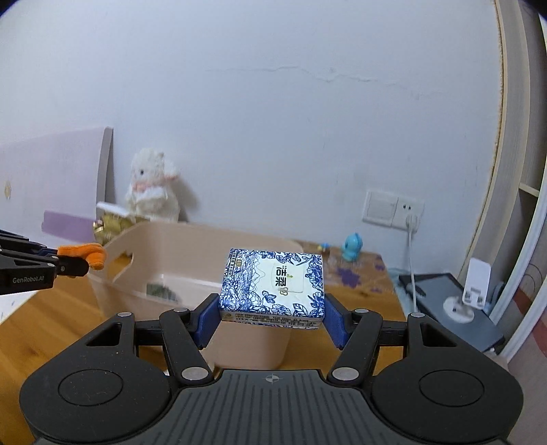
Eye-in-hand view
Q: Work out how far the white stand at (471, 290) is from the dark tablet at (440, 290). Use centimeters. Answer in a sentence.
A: The estimated distance from the dark tablet to the white stand is 14.1 cm.
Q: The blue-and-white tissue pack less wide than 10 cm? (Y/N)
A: Y
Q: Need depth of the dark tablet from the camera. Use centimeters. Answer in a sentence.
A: Looking through the camera, the dark tablet is about 56.9 cm away.
